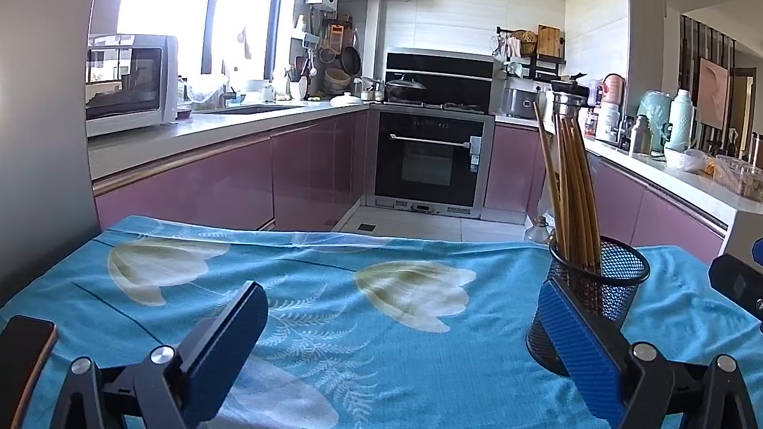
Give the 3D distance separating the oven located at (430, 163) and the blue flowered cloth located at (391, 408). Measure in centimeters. Straight line: 230.9 cm.
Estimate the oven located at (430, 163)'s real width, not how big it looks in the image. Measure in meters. Probably around 0.870 m.
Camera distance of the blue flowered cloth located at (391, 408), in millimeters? Estimated at 196 mm.
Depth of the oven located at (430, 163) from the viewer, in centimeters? Approximately 247.1 cm.
